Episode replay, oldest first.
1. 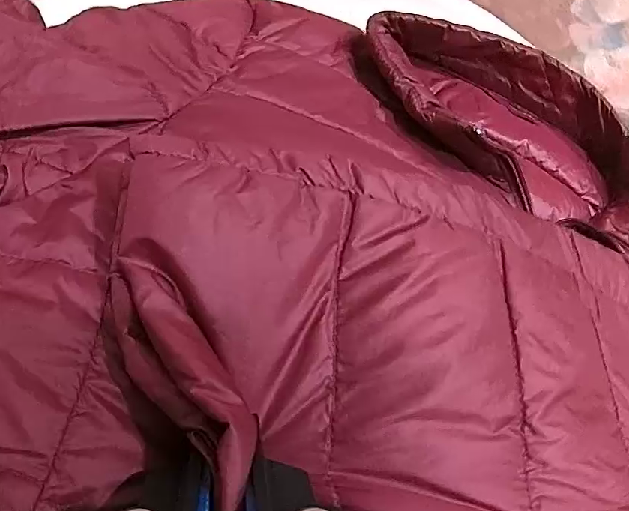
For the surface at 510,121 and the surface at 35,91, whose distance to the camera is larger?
The surface at 510,121
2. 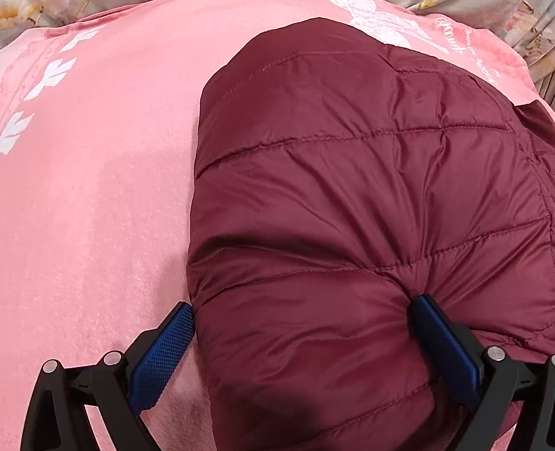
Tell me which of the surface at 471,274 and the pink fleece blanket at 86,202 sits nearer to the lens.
The surface at 471,274
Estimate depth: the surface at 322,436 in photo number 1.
Roughly 0.110 meters
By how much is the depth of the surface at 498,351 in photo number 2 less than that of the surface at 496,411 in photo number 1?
0.076 meters
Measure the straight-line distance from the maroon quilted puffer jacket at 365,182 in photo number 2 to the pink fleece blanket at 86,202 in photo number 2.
Roughly 0.204 meters
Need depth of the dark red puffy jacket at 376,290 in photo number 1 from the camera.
Roughly 0.140 meters
